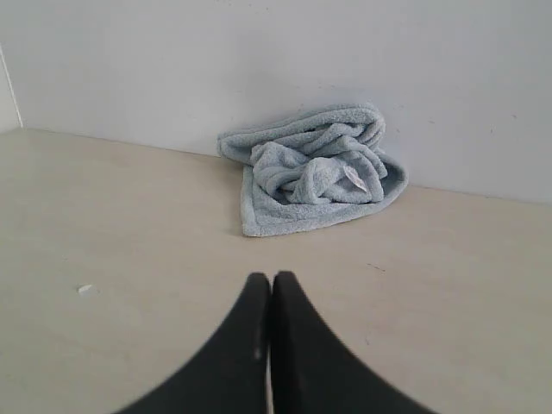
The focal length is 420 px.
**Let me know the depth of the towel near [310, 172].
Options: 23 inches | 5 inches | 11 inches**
23 inches

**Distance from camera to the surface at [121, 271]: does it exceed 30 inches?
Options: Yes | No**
No

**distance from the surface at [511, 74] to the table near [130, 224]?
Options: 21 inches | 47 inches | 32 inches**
21 inches

